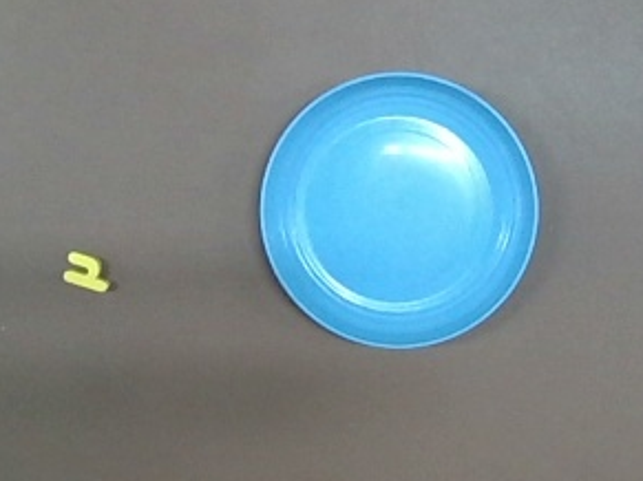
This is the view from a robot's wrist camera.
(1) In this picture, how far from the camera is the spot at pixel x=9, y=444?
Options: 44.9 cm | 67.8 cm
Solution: 67.8 cm
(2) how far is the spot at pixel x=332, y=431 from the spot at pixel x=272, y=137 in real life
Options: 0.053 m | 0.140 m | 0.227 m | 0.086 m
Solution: 0.227 m
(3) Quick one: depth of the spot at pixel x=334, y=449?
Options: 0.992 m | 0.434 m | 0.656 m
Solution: 0.656 m
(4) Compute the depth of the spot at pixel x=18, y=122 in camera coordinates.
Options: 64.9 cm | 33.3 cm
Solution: 64.9 cm
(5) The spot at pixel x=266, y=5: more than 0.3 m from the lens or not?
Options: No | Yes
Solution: Yes
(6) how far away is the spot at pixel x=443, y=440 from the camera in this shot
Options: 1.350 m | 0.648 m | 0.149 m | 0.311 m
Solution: 0.648 m
